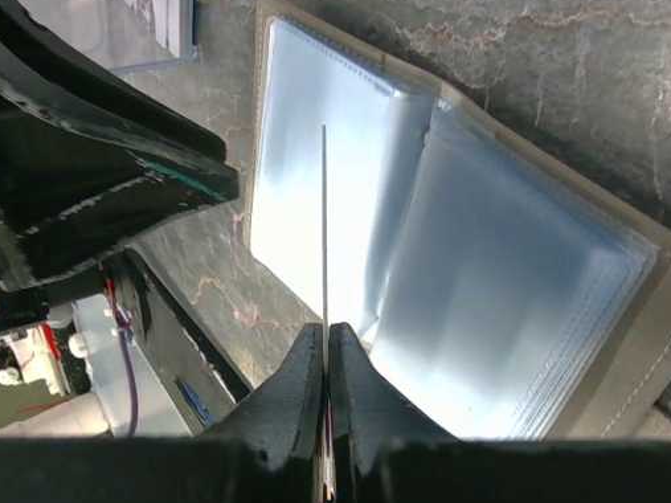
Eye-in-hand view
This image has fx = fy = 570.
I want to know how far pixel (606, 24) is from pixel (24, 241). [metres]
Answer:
0.172 m or so.
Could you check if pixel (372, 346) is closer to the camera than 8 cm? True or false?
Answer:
false
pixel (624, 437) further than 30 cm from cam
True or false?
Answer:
false
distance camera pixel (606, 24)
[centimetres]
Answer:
Somewhere near 11.2 cm.
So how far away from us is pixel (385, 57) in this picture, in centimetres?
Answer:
I'd say 16.1 cm.
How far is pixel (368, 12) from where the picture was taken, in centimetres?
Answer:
Somewhere near 16.5 cm.
